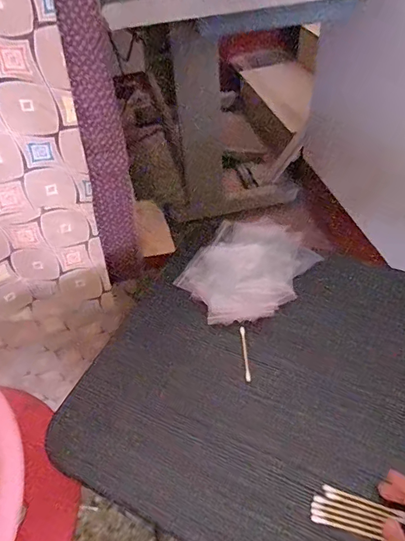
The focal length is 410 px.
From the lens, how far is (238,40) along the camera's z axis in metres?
1.793

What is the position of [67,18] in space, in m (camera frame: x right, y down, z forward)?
(-0.132, -0.245, 0.400)

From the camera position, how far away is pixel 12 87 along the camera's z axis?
0.429 m

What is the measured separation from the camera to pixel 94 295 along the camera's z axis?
2.130 ft

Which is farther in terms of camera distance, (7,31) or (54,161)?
(54,161)

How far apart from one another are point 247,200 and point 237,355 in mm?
1011

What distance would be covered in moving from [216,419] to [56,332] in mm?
413

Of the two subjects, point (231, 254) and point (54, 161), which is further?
point (231, 254)

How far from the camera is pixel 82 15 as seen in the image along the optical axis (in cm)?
40.7

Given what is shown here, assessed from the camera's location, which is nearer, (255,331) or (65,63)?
(65,63)

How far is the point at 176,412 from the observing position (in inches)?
17.40

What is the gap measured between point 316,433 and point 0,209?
1.479ft

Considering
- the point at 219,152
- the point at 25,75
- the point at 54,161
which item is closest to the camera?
the point at 25,75

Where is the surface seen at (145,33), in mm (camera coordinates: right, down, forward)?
(-103, -427, 739)

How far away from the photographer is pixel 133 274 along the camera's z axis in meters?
0.665

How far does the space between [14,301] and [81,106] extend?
1.029ft

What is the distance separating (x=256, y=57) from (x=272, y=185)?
2.535ft

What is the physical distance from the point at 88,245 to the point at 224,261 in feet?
0.654

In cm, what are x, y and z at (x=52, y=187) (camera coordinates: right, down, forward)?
(-19.1, -10.6, 52.1)

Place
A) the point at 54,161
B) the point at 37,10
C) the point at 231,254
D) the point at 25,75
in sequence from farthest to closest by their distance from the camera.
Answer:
the point at 231,254 > the point at 54,161 > the point at 25,75 > the point at 37,10

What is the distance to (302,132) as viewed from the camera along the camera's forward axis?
1.291 m

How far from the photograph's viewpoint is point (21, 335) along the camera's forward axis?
717 mm

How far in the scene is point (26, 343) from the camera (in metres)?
0.738
